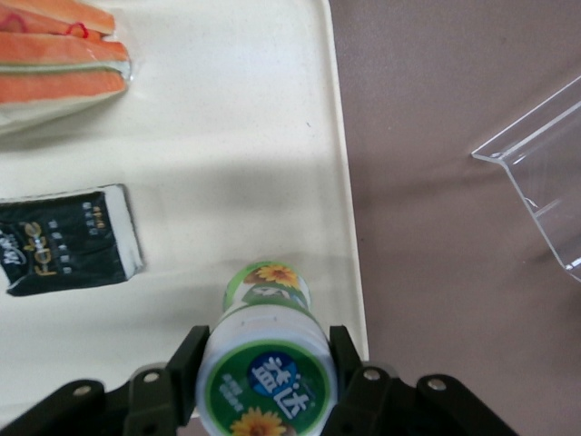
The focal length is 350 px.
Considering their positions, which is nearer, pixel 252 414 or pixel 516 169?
pixel 252 414

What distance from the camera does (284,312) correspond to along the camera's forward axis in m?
0.138

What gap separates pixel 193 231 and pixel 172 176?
35 millimetres

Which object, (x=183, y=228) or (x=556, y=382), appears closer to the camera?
(x=183, y=228)

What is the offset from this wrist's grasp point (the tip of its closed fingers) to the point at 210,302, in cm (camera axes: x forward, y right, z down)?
(7.3, -4.5, 0.1)

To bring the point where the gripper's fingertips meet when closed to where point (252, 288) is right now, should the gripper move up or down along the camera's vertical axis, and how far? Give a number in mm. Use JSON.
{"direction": "up", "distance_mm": 20}

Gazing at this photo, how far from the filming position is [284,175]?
20.7 centimetres

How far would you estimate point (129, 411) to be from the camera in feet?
0.281

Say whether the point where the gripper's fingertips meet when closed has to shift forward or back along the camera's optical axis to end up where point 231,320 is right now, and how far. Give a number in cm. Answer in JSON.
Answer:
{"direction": "back", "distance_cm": 1.8}

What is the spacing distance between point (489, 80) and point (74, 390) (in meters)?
0.232

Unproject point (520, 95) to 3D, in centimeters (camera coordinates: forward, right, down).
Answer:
(19.5, 12.7, -6.9)

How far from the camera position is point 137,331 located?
0.235 metres

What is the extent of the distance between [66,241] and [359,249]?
167 mm

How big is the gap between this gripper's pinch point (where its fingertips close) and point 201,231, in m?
0.090

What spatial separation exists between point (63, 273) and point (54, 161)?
0.222 feet

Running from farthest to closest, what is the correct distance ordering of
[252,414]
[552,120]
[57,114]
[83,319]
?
[83,319] → [552,120] → [57,114] → [252,414]

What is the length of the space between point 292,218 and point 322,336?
0.296 feet

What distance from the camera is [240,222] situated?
0.704ft

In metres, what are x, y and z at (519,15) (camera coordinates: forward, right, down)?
(0.185, 0.120, -0.108)

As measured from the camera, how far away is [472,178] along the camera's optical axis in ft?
0.682

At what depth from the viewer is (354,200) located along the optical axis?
213 mm

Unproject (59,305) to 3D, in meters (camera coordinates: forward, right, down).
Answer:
(0.231, -0.157, 0.058)

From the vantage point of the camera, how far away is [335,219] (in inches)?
8.38

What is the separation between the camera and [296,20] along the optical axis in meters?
0.185

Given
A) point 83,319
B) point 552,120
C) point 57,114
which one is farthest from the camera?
point 83,319

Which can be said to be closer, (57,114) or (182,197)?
(57,114)

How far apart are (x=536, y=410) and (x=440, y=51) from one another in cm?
25.6
